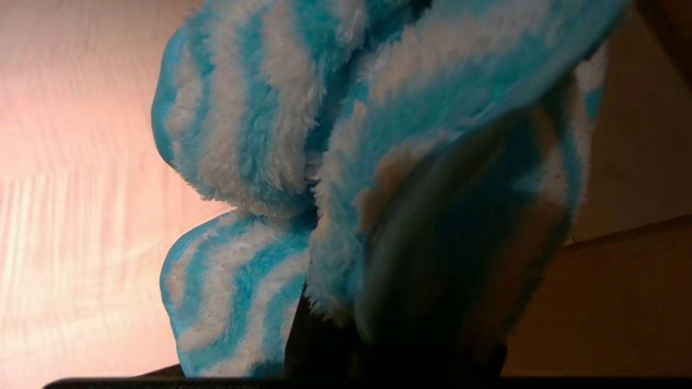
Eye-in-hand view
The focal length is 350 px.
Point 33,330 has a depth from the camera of 29.7 cm.
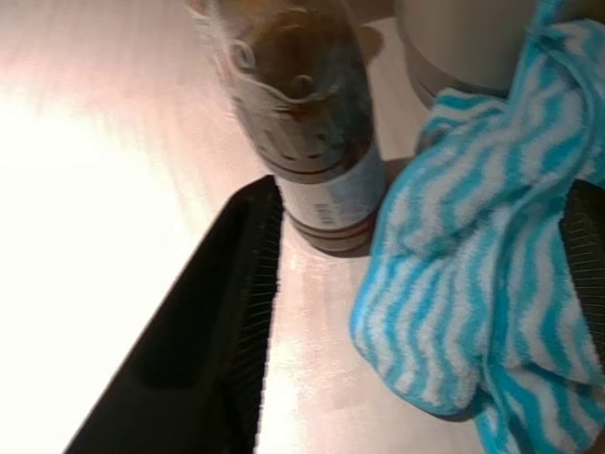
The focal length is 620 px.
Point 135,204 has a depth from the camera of 44.4 cm.
